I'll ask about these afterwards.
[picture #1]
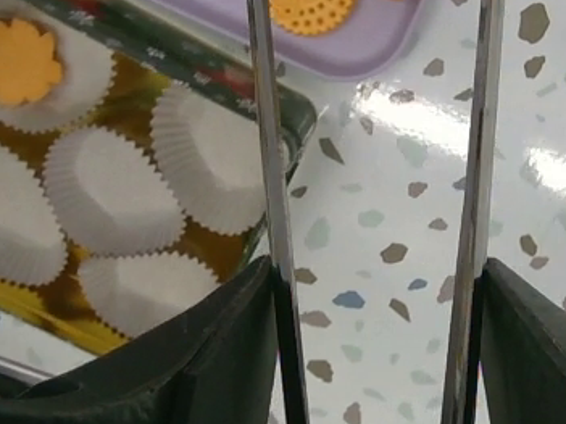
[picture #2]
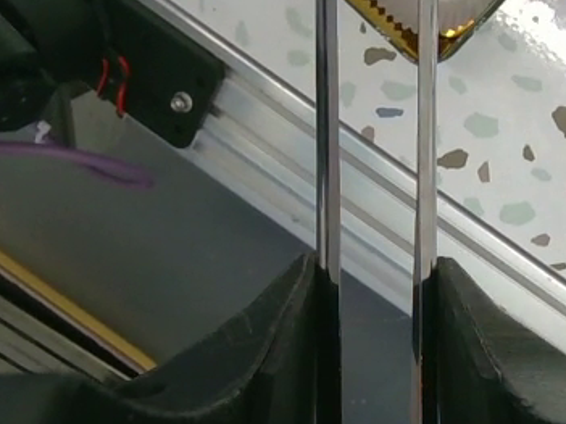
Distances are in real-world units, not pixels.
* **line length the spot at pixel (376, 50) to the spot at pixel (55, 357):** 375 millimetres.
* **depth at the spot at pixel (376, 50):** 349 millimetres.
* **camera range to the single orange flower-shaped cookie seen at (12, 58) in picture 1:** 333 millimetres.
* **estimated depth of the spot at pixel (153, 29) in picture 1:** 316 millimetres.
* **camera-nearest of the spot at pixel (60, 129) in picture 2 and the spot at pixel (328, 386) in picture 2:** The spot at pixel (328, 386) in picture 2.
